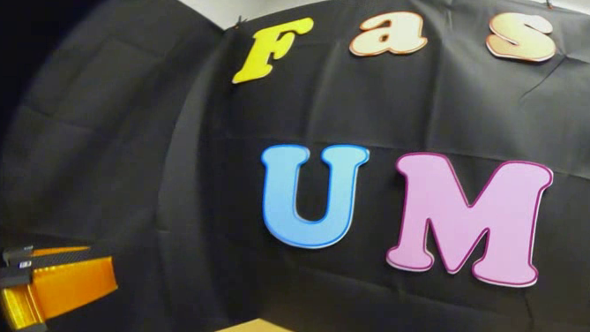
Would you say the point at (x=398, y=213) or the point at (x=559, y=215) is farther from the camera?
(A) the point at (x=559, y=215)
(B) the point at (x=398, y=213)
(B) the point at (x=398, y=213)
I need to know if the point at (x=267, y=274) is closer than 60 cm to the camera.
(A) Yes
(B) No
(B) No
Estimate depth: the point at (x=502, y=242).
(A) 45 cm
(B) 74 cm
(C) 27 cm
(A) 45 cm
What distance separates the point at (x=509, y=33) from the point at (x=465, y=132)?
(A) 43 cm
(B) 80 cm
(A) 43 cm
